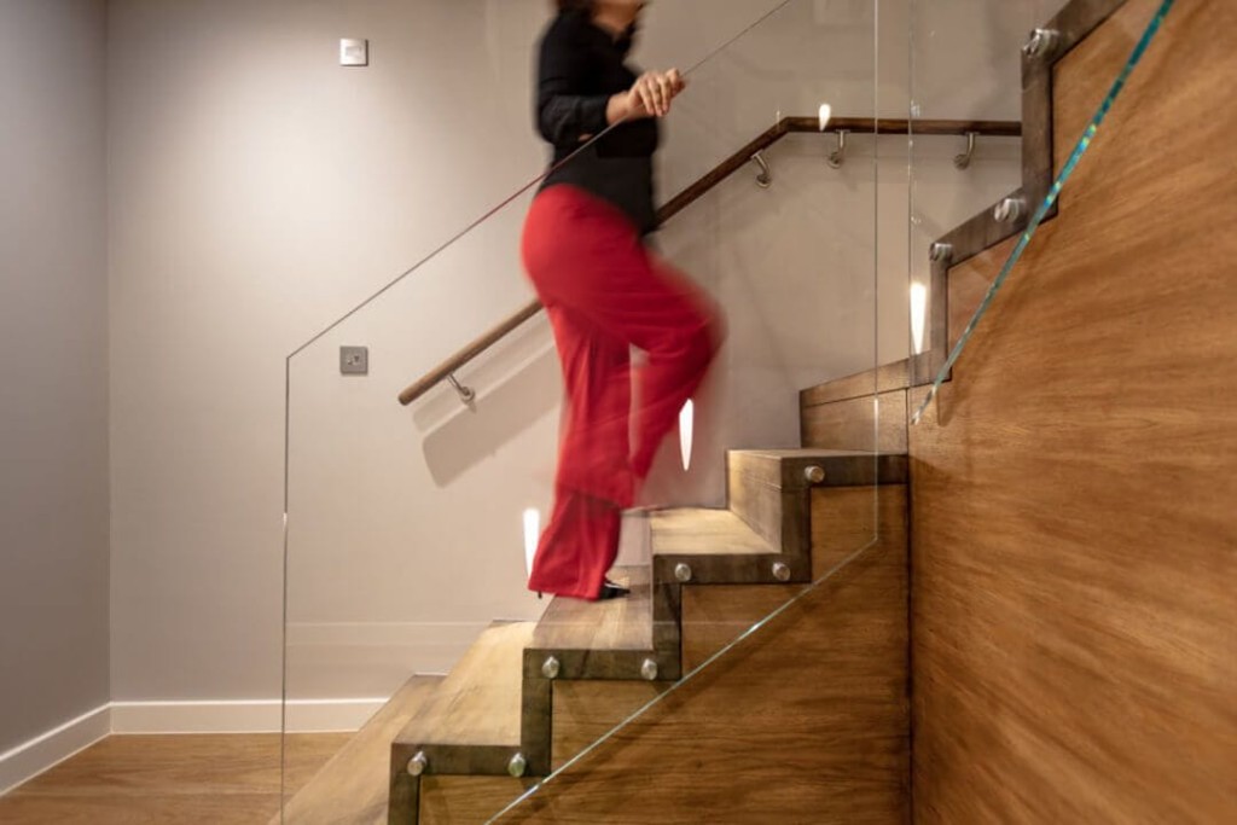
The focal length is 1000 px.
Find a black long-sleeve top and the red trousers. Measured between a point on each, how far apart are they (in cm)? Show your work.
Black long-sleeve top: pixel (584, 115), depth ≈ 253.6 cm
Red trousers: pixel (600, 373), depth ≈ 248.6 cm
Offset across the image ≈ 66.1 cm
Depth offset = 253.6 - 248.6 = 5.0 cm
Straight-line distance = sqrt(offset across the image^2 + depth offset^2) = sqrt(66.1^2 + 5.0^2) = 66.3 cm
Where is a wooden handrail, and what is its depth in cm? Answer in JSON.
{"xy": [707, 187], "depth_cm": 252.5}
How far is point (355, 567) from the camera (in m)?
2.663
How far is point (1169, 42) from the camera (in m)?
1.864
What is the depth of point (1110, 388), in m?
1.987
